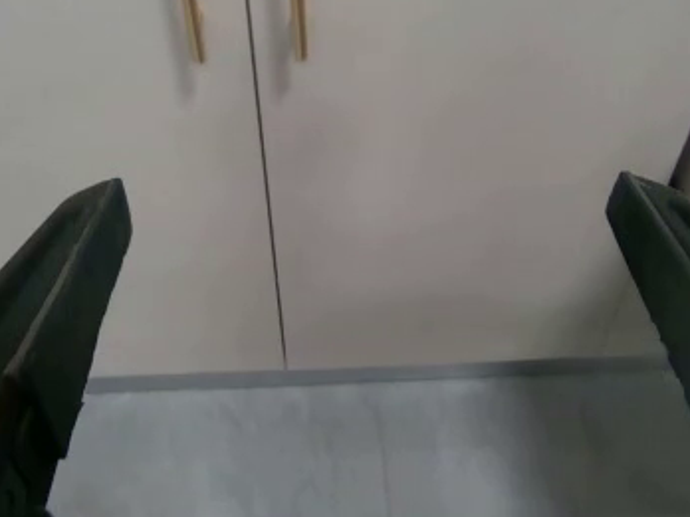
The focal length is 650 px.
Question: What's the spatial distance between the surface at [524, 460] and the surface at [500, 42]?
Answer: approx. 54.8 centimeters

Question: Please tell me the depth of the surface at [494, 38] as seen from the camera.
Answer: approx. 50.9 centimeters

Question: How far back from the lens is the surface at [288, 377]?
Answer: approx. 89.9 centimeters

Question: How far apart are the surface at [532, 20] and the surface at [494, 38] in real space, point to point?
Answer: approx. 3.1 centimeters

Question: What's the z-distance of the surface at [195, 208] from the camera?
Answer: approx. 60.9 centimeters

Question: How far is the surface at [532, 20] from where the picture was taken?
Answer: approx. 50.0 centimeters

